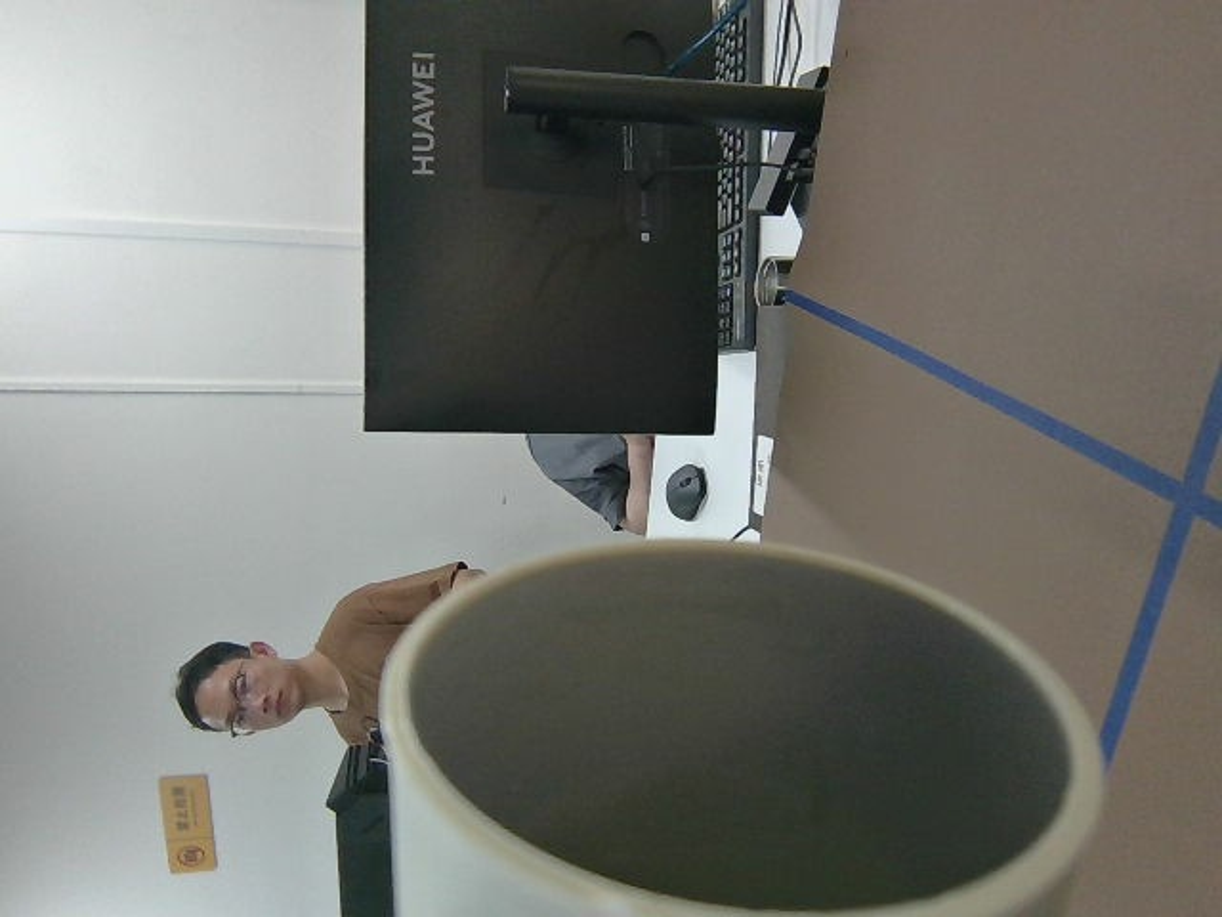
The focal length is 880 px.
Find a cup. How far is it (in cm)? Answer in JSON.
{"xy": [655, 726], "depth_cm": 14.8}
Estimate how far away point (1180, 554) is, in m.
0.364
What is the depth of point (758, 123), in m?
0.740
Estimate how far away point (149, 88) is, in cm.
227.4
